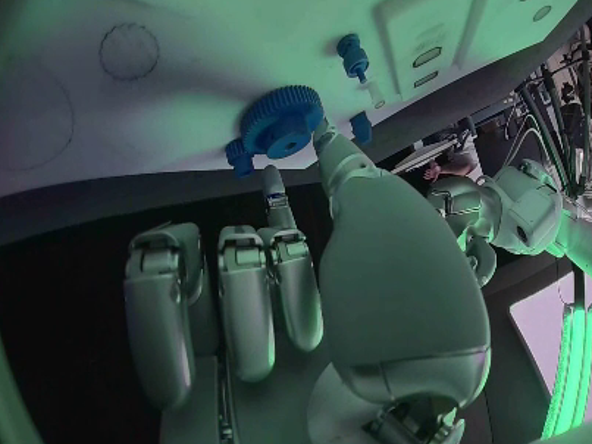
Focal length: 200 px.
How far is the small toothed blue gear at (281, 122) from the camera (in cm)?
12.9
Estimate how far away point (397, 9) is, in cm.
7.5
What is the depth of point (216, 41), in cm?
6.2
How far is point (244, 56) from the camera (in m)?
0.076
